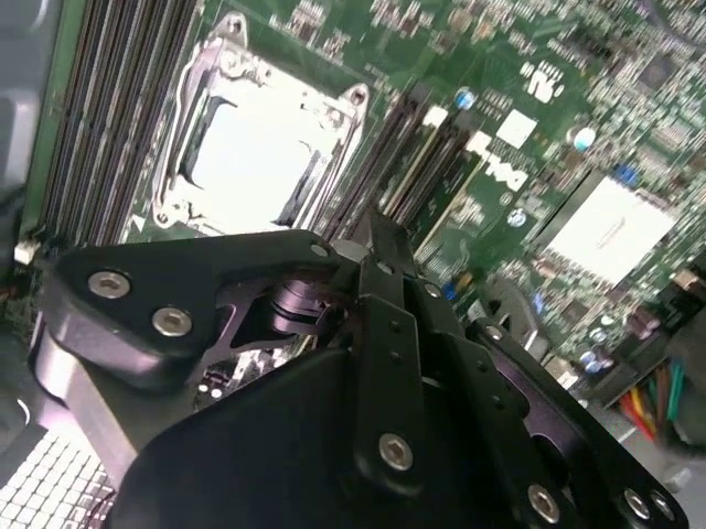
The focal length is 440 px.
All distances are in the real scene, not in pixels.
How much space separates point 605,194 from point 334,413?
172mm

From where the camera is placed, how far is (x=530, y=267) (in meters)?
0.220

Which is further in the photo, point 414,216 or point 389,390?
point 414,216

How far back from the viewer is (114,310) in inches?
2.72

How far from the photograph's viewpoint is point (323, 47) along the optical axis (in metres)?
0.175

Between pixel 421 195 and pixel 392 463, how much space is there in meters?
0.153

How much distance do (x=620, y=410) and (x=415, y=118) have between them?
187 mm

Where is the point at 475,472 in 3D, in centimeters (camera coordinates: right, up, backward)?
(2.1, -3.6, -7.4)

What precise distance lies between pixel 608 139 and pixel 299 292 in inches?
6.28

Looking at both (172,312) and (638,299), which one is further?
(638,299)

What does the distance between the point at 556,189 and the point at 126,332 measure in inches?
7.54

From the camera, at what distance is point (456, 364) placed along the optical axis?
0.097 m

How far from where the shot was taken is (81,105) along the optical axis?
0.186 meters

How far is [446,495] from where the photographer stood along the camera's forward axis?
0.222 ft

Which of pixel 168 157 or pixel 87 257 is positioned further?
pixel 168 157

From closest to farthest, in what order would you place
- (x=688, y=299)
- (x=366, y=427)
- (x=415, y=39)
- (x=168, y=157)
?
(x=366, y=427)
(x=415, y=39)
(x=168, y=157)
(x=688, y=299)

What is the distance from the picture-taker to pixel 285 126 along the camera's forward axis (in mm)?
184

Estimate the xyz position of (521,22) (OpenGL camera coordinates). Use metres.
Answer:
(0.067, 0.094, -0.169)

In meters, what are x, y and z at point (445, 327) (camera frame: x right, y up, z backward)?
(0.025, -0.017, -0.115)

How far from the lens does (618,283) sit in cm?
22.2

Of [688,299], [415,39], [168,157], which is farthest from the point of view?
[688,299]

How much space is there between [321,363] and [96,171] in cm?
17.2

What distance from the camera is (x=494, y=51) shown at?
6.87 inches
